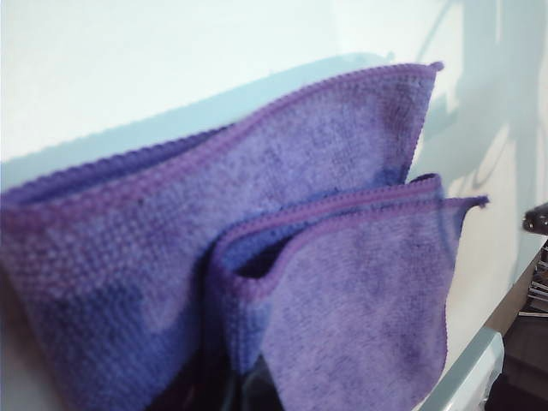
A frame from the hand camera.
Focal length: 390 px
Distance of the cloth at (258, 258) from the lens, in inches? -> 4.1 inches.
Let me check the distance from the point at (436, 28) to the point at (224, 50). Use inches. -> 4.7 inches.
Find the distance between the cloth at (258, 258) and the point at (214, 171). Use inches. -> 1.1 inches.
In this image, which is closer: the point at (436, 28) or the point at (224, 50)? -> The point at (224, 50).
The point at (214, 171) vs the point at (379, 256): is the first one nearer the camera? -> Yes.
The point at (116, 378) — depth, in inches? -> 3.2 inches.
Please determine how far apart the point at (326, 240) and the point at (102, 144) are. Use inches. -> 2.7 inches.
